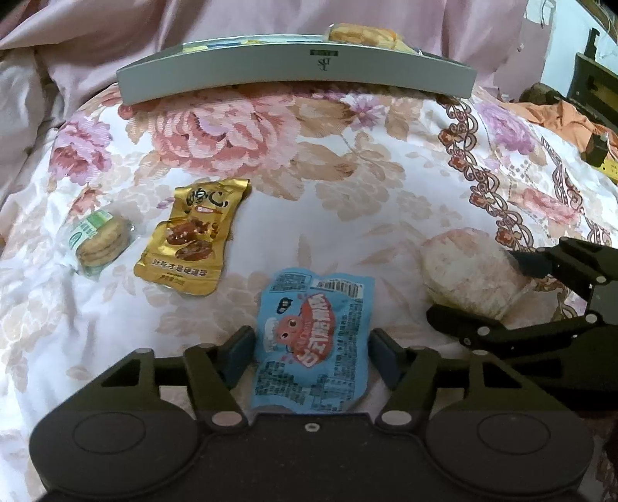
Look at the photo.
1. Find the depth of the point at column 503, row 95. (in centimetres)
62.2 centimetres.
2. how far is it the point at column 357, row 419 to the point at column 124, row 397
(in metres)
0.060 metres.
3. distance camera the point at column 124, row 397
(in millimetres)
58 millimetres.
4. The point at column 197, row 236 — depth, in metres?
0.187 metres.
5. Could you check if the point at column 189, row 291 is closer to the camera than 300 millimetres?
Yes.
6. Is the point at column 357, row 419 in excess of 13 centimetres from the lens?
No.
